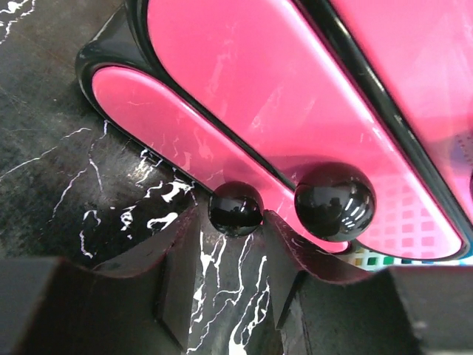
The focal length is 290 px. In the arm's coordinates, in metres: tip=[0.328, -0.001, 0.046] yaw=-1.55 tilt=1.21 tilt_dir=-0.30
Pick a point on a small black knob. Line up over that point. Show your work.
Small black knob: pixel (235, 203)
Where the gripper would land: (233, 217)
Offset right in the picture: about -0.007 m
Offset up in the picture: about 0.005 m
Picture right, in the arm's axes = (cos(yaw), sin(yaw)) = (cos(-1.55), sin(-1.55)) = (0.021, -1.000)
Picture up, in the arm's axes = (-sin(yaw), cos(yaw)) = (1.000, 0.021)
Move = offset right * picture right + offset up * picture up = -0.007 * (0.021, -1.000) + 0.005 * (1.000, 0.021) = (0.005, 0.007) m
New position = tip + move = (0.328, -0.001) + (0.005, 0.007) = (0.333, 0.006) m
Distance to move = sqrt(0.005^2 + 0.007^2) = 0.009 m
Lined up to begin with (within 0.02 m)? 0.009 < 0.02, so yes
